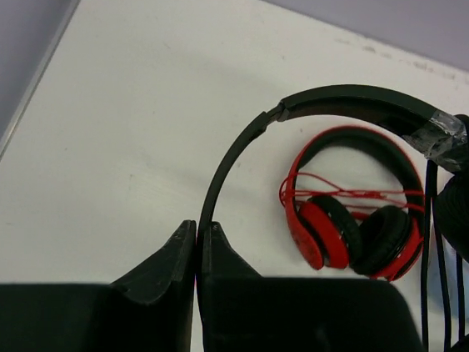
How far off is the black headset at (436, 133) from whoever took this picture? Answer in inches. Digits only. 5.2
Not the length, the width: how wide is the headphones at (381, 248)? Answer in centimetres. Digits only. 15.8
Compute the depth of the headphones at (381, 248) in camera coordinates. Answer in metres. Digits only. 0.337
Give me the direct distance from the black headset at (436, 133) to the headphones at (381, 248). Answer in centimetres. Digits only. 23.7
